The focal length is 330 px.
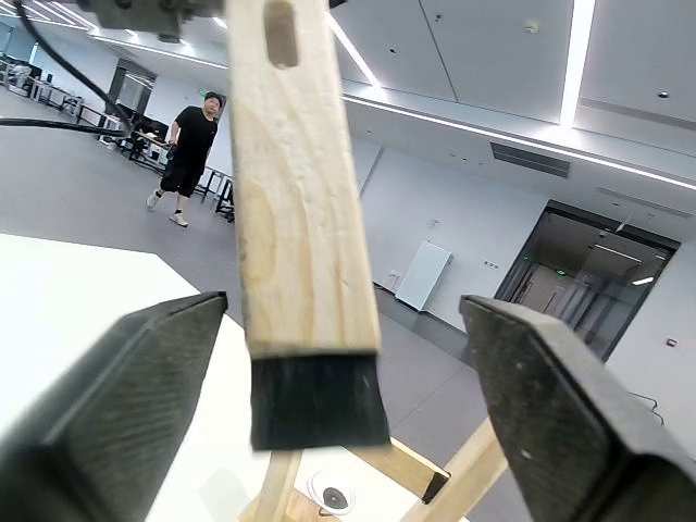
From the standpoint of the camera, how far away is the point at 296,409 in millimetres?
82

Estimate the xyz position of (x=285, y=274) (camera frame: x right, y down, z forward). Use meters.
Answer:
(-0.016, -0.002, 0.089)

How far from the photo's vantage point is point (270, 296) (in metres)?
0.087

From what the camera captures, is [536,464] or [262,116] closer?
[536,464]

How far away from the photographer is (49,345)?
385mm

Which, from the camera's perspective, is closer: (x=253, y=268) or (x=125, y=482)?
(x=125, y=482)

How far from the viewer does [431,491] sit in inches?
9.05

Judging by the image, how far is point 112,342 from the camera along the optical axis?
6.1 cm

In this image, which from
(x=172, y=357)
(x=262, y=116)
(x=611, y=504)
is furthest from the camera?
(x=262, y=116)

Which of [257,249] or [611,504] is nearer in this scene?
[611,504]

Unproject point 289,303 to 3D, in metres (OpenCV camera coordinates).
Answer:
(-0.015, 0.006, 0.088)

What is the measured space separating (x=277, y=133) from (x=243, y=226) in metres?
0.029

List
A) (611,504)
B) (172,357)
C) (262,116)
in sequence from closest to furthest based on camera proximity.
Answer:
(611,504) → (172,357) → (262,116)

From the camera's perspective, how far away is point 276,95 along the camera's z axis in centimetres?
9.6

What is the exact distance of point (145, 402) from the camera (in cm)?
6.0

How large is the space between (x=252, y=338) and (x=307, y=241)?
0.029 metres

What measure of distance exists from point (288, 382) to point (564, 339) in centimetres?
6.2

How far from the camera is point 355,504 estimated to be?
369mm

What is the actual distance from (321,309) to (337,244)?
0.061ft

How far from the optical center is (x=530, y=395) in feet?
0.213

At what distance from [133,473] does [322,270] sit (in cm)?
5.8

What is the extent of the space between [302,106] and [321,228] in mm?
38

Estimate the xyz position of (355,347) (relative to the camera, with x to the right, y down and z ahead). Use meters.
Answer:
(0.002, 0.018, 0.088)
